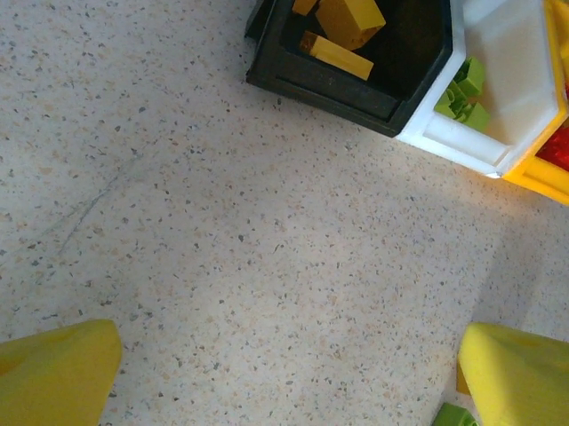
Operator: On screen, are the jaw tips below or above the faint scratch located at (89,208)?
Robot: below
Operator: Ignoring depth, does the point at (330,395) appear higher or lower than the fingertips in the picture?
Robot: lower
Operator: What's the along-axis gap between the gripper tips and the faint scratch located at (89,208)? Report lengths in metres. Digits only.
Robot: 0.09
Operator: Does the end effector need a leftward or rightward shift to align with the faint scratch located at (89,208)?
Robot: left
